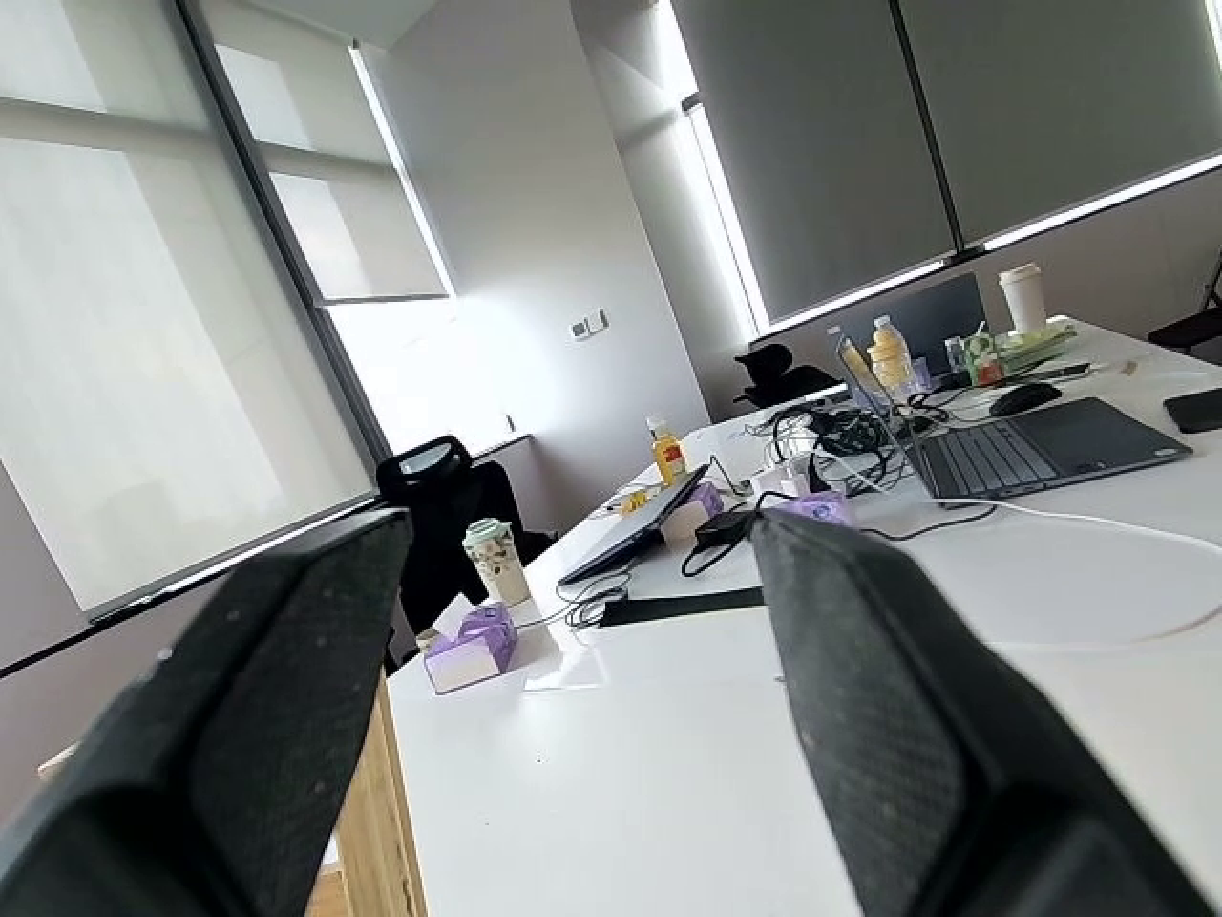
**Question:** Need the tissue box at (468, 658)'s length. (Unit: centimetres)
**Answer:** 12.7 centimeters

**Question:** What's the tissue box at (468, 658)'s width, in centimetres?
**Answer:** 7.7 centimeters

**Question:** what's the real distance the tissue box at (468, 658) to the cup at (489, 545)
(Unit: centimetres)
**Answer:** 25.6 centimeters

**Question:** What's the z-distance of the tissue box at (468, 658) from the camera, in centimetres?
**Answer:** 75.2 centimeters

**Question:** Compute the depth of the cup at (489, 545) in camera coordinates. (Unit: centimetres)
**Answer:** 97.5 centimeters

